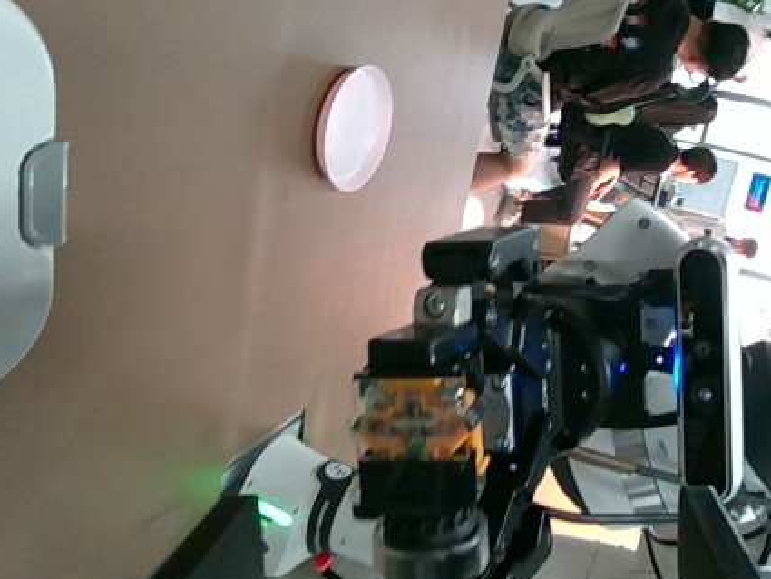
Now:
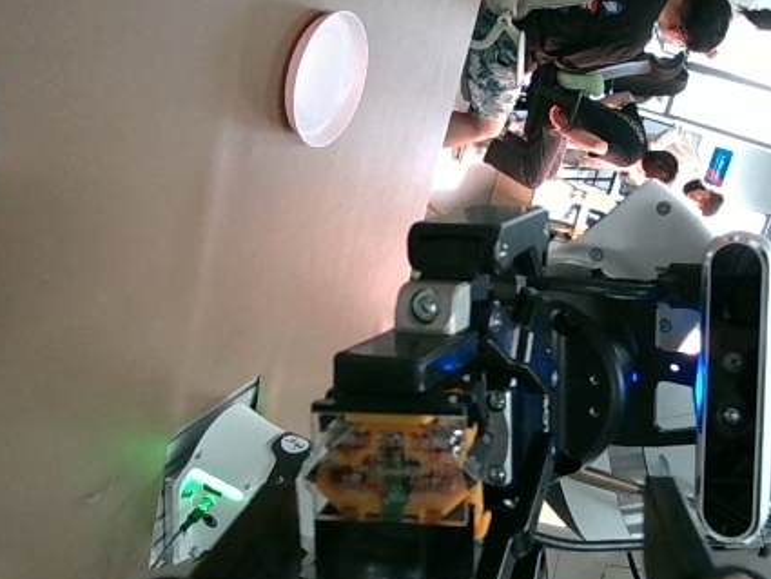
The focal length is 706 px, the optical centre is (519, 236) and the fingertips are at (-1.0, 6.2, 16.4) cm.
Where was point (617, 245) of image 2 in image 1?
[607, 257]
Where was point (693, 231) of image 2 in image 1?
[670, 241]
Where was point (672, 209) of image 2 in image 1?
[651, 223]
